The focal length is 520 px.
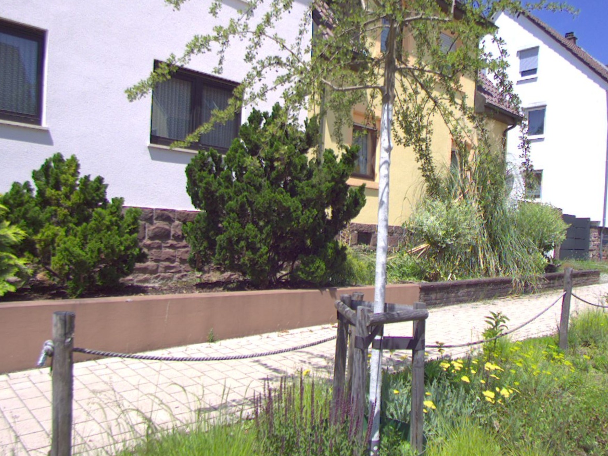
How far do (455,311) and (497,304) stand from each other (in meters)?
1.42

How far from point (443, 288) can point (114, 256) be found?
5370 millimetres

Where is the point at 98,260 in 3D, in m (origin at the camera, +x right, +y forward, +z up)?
(-2.23, 5.65, -0.34)

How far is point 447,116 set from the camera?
131 inches

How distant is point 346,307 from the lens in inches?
283

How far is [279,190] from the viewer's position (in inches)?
249

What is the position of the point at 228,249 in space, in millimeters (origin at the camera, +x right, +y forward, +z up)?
(-946, 6492, -254)

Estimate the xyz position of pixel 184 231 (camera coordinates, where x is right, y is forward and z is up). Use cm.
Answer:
(-158, 689, -4)

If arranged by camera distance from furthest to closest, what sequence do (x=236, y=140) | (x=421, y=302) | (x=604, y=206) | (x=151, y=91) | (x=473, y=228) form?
(x=604, y=206) → (x=473, y=228) → (x=421, y=302) → (x=236, y=140) → (x=151, y=91)

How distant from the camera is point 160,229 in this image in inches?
330

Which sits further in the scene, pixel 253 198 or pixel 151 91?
pixel 253 198

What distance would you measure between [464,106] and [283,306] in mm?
3694

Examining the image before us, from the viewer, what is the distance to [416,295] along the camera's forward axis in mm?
8193

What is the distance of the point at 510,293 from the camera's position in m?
10.1

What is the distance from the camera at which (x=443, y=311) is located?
26.8ft

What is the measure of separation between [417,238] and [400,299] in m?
4.12

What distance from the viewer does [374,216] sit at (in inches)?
471

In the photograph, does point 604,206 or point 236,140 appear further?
point 604,206

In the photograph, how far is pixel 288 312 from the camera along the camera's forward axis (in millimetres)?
6526

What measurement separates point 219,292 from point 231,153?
2076 millimetres

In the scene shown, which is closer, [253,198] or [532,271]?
[253,198]

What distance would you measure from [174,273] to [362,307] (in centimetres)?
328

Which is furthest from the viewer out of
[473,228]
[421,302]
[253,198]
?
[473,228]
